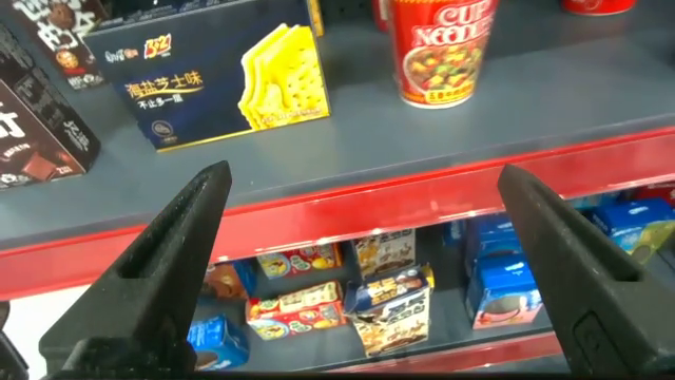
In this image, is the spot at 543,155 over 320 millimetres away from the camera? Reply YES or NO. NO.
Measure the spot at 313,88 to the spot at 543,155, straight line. 184 millimetres.
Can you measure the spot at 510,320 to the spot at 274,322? 372 millimetres.
